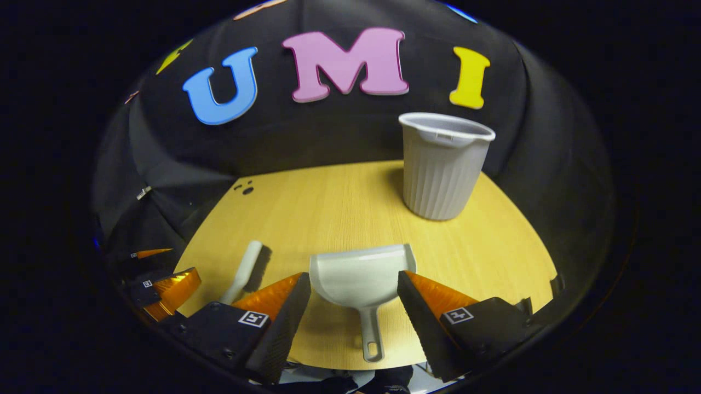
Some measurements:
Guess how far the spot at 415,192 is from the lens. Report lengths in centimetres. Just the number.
42.7
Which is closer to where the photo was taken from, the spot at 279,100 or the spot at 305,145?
spot at 279,100
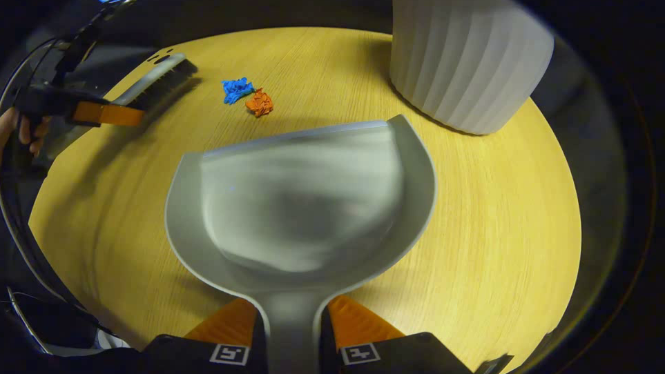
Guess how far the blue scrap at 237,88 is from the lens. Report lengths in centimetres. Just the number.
24.3
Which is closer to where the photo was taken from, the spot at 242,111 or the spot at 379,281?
spot at 379,281
